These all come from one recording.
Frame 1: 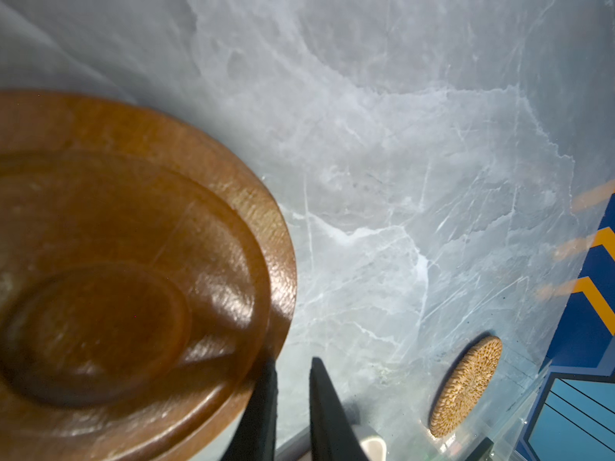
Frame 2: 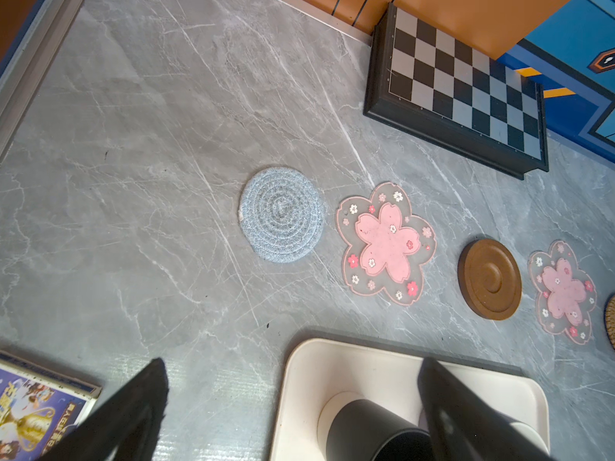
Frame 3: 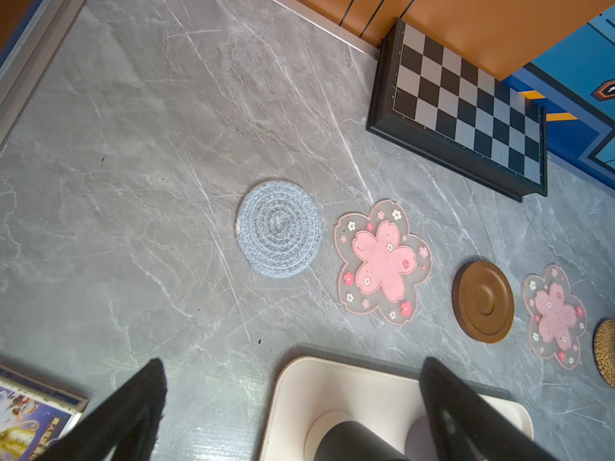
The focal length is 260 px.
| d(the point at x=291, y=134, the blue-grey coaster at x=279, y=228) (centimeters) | 11.8 |
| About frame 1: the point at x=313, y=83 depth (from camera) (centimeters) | 8.2 |
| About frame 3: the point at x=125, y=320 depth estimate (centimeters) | 24.0 |
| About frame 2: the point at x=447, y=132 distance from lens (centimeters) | 39.1 |
